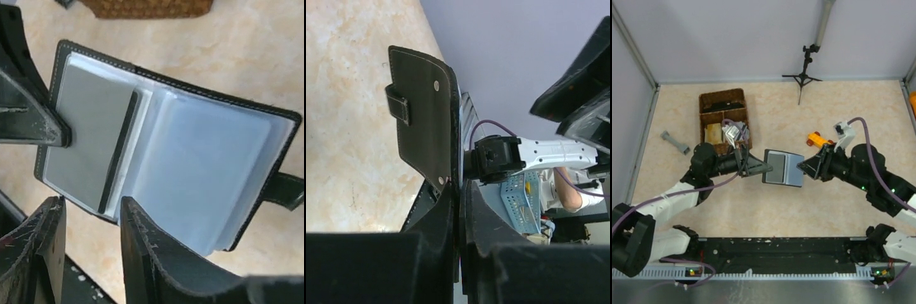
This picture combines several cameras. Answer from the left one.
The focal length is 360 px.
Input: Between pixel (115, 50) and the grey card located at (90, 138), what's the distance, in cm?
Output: Around 30.5 cm.
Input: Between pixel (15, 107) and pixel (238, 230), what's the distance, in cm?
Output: Around 16.8 cm.
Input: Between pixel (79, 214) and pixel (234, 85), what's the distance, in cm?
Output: Around 24.8 cm.
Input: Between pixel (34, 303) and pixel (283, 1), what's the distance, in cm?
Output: Around 39.7 cm.
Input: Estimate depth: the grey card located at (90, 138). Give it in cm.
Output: Around 22.4 cm.
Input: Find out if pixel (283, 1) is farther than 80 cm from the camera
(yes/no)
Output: No.
